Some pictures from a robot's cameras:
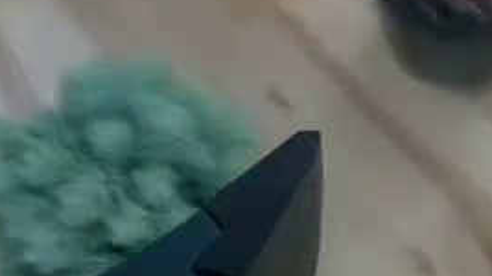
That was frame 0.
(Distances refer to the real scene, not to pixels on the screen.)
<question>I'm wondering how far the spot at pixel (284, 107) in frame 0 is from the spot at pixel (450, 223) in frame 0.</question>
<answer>About 0.135 meters</answer>
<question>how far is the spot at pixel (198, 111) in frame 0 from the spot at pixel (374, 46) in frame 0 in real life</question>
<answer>About 0.155 meters</answer>
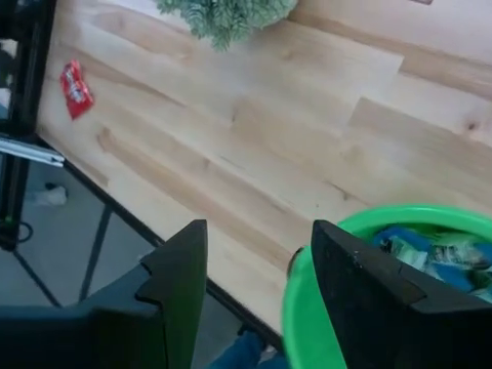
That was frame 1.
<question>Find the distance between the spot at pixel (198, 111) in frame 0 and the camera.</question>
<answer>About 0.319 meters</answer>
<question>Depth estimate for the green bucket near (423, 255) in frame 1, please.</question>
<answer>About 0.261 meters</answer>
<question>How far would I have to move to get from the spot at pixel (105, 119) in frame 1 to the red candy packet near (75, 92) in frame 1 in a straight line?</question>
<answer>About 0.076 meters</answer>
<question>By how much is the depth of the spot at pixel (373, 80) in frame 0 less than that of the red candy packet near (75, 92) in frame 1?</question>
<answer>0.131 meters</answer>
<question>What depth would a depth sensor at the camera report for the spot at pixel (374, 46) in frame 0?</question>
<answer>About 0.413 meters</answer>
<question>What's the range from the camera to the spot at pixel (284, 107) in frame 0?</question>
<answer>About 0.416 meters</answer>
